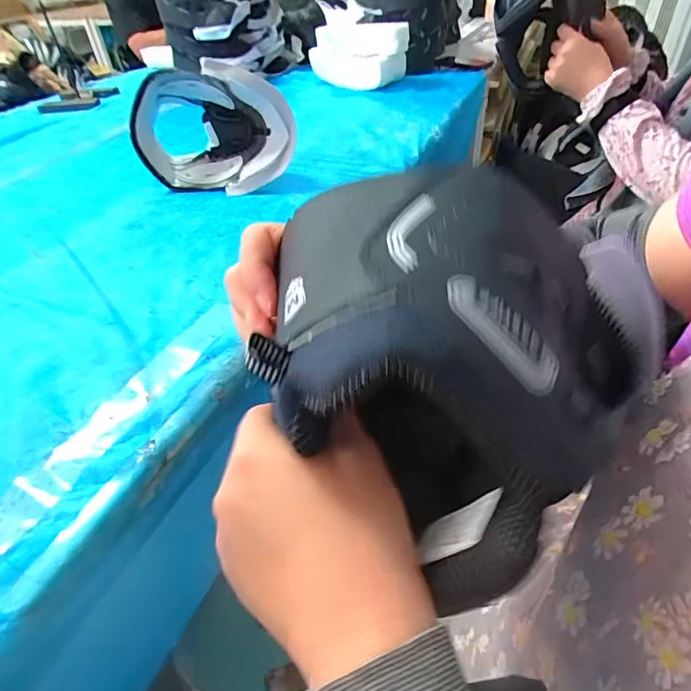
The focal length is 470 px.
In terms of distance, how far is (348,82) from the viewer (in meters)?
1.331

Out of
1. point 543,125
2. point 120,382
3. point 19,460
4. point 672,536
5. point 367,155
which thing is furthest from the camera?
point 543,125

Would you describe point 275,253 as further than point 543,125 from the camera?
No

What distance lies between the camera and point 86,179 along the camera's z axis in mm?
852

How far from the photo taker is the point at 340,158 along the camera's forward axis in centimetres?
91.1

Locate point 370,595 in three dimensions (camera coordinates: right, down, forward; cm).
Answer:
(0.9, 8.7, 16.2)

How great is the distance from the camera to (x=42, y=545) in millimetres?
339

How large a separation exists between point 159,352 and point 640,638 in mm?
449

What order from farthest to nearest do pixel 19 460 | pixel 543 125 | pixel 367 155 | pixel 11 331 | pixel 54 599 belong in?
1. pixel 543 125
2. pixel 367 155
3. pixel 11 331
4. pixel 19 460
5. pixel 54 599

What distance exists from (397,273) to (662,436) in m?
0.170

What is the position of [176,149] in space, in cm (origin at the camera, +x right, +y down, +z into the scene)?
(-38.3, -44.2, 105.2)

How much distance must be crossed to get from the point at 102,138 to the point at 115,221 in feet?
1.520

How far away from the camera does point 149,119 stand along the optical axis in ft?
2.555

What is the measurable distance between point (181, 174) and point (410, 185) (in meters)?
0.755

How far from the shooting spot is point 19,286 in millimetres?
607

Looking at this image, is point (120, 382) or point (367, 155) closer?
point (120, 382)

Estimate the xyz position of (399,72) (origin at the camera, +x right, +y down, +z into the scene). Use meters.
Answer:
(0.156, -0.795, 1.355)

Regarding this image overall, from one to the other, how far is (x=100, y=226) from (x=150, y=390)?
0.399 meters

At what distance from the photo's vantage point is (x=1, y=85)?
1355mm

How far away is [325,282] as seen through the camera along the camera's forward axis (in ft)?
0.598

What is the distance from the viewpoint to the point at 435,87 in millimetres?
1260

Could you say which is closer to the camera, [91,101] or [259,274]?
[259,274]

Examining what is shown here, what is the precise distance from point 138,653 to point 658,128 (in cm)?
92.5
